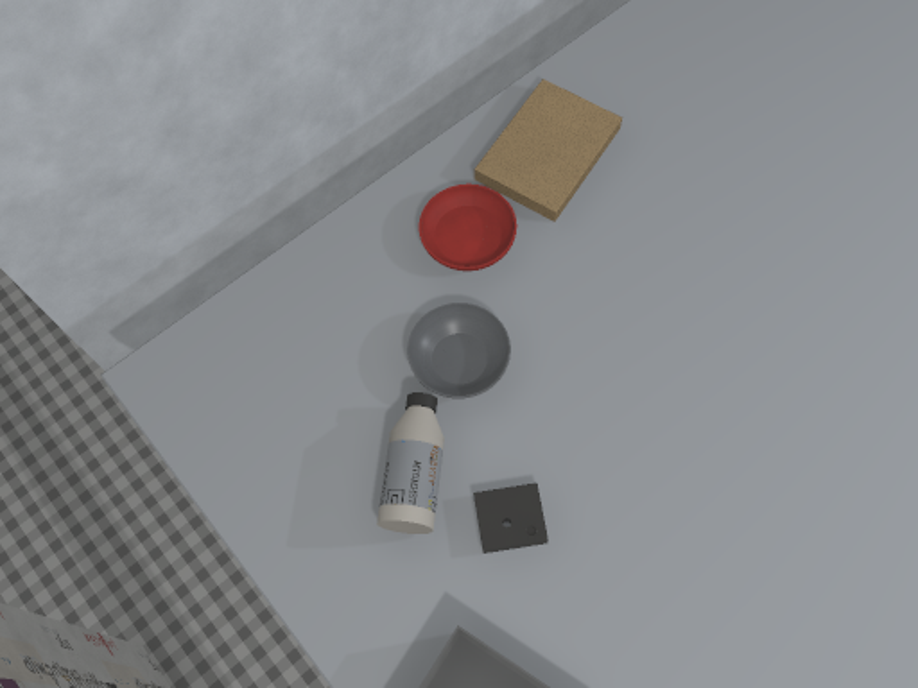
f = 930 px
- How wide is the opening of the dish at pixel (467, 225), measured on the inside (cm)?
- approx. 9.9cm
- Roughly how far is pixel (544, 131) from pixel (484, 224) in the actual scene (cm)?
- approx. 12.8cm
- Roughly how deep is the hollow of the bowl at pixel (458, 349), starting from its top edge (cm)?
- approx. 2.4cm
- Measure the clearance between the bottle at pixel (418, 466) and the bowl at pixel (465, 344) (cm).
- approx. 0.5cm
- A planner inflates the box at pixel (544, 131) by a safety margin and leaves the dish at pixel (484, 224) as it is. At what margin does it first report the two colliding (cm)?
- approx. 1.2cm
